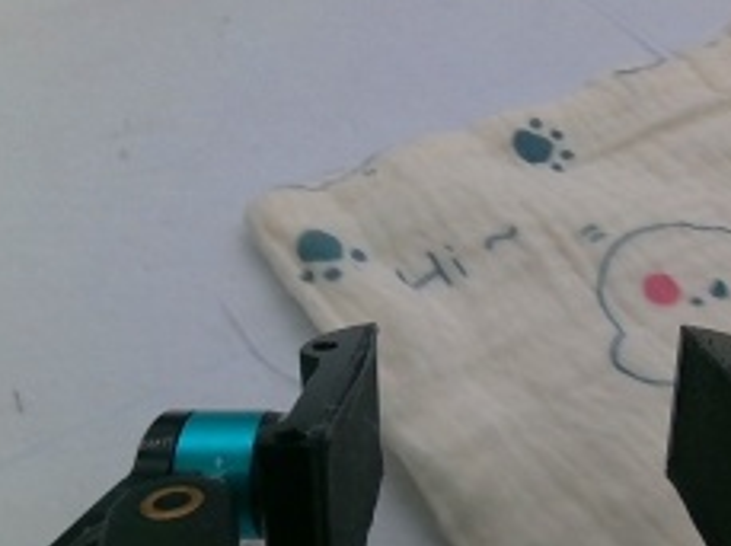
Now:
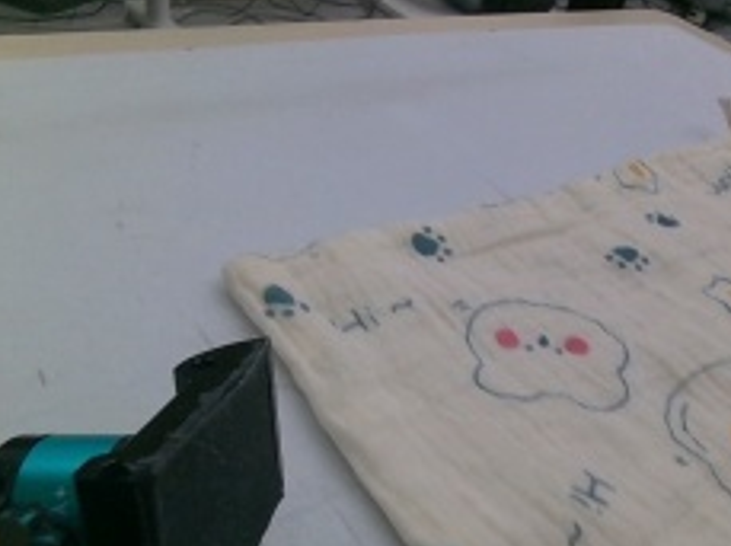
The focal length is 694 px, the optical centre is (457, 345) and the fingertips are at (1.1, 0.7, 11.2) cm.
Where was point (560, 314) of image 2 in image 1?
out of view
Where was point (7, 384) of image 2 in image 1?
out of view
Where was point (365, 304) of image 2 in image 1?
[447, 242]
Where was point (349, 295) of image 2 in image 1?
[423, 228]
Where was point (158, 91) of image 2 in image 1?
out of view
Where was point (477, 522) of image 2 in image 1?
out of view
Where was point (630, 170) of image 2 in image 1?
out of view
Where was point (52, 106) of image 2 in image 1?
out of view
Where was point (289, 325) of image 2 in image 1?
[334, 292]
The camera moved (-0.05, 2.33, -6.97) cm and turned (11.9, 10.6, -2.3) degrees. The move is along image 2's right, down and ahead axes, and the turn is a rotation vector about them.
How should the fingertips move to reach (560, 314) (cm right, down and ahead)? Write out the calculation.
Match in image 1: out of view, so can't triangulate
Depth by eye ≈ 24.8 cm
Right of the camera = (x − centre x) × depth ÷ focal length = (560 − 457) × 24.8 ÷ 694 = 3.7 cm
Down from the camera = (y − centre y) × depth ÷ focal length = (314 − 345) × 24.8 ÷ 694 = -1.1 cm
From the fingertips = (right, down, depth) − fingertips = (3.7, -1.1, 24.8) − (1.1, 0.7, 11.2) = (2.6, -1.8, 13.6) cm
Between the fingers? no
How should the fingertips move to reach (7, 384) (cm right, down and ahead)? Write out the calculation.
Match in image 1: out of view, so can't triangulate
Depth by eye ≈ 17.6 cm
Right of the camera = (x − centre x) × depth ÷ focal length = (7 − 457) × 17.6 ÷ 694 = -11.4 cm
Down from the camera = (y − centre y) × depth ÷ focal length = (384 − 345) × 17.6 ÷ 694 = 1.0 cm
From the fingertips = (right, down, depth) − fingertips = (-11.4, 1.0, 17.6) − (1.1, 0.7, 11.2) = (-12.5, 0.3, 6.4) cm
Between the fingers? no
